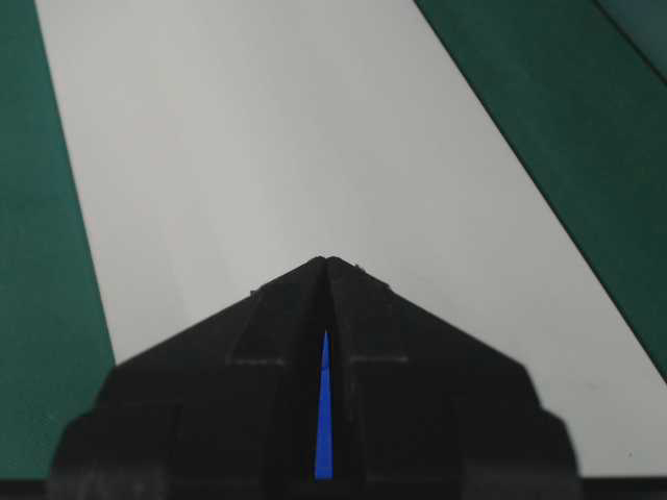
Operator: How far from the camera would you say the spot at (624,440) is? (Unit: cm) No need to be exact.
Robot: Approximately 29 cm
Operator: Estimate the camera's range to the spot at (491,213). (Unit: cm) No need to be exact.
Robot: Approximately 35 cm
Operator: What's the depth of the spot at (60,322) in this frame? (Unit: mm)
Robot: Approximately 320 mm
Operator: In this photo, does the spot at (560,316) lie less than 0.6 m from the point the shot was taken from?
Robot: Yes
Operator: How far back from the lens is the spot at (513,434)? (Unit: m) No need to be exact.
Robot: Approximately 0.07 m
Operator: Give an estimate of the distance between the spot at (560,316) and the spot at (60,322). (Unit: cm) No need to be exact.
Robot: Approximately 23 cm
